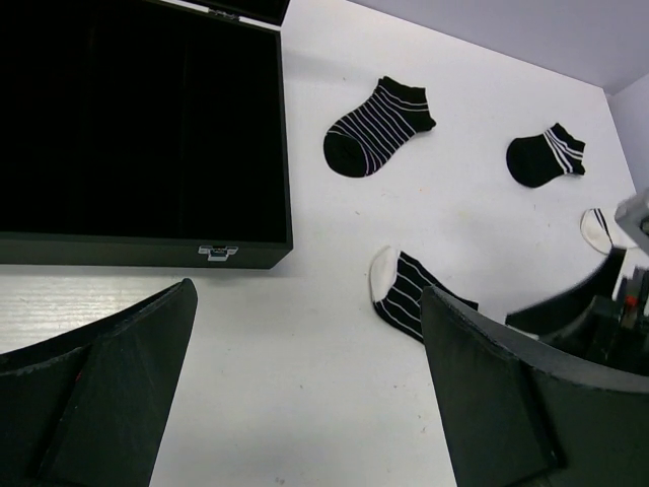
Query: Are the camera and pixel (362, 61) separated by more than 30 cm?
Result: yes
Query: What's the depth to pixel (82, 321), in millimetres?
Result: 334 mm
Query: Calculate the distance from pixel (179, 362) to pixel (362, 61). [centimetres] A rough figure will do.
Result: 53 cm
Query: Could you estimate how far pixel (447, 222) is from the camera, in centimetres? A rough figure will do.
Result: 53 cm
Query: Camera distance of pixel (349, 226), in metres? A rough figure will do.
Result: 0.47 m
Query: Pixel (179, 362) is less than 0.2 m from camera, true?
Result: yes
